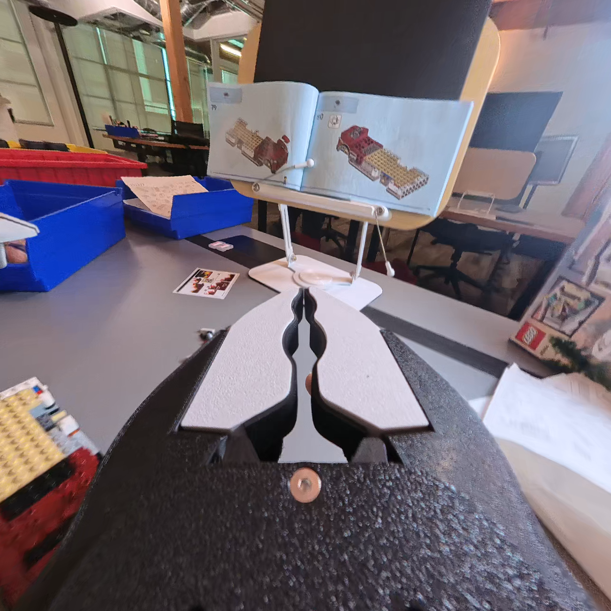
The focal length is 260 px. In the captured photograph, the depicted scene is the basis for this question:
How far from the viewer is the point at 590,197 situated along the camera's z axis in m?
1.771

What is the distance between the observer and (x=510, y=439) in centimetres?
19.8

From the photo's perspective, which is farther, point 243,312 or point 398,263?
point 398,263

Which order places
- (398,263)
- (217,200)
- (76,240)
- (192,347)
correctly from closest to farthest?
1. (192,347)
2. (76,240)
3. (217,200)
4. (398,263)

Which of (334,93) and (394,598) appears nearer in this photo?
(394,598)

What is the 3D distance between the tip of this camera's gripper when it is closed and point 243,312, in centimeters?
26.2

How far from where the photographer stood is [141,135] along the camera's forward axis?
3.140 metres

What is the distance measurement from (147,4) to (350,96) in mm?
5890

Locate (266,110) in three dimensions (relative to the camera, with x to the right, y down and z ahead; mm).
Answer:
(-55, -274, 362)

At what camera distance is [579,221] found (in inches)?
58.91

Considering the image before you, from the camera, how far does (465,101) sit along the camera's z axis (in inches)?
11.66

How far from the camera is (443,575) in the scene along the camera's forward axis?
1.55 inches

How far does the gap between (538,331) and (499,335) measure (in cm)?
5.1

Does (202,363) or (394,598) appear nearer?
(394,598)

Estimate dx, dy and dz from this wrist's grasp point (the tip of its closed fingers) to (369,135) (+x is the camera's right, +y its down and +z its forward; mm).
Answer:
(83, -212, 187)

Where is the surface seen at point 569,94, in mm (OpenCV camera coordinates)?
(3653, -2922, 3548)

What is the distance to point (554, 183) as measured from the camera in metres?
1.947

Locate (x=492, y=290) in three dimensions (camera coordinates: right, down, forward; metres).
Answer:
(1.679, -0.136, 2.298)

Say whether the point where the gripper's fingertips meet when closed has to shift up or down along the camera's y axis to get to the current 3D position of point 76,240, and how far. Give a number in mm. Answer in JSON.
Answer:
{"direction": "up", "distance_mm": 99}

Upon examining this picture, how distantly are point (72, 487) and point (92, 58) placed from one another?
7932 millimetres

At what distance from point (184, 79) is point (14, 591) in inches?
193.09

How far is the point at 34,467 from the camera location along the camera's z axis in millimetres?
171

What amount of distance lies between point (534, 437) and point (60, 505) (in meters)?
0.329

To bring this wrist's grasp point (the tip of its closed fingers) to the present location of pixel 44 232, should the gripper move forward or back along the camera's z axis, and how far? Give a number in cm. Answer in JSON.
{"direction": "forward", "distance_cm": 21.0}

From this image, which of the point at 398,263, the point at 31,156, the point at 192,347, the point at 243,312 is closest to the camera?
the point at 192,347

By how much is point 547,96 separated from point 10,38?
25.700 ft

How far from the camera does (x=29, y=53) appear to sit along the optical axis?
4584 mm
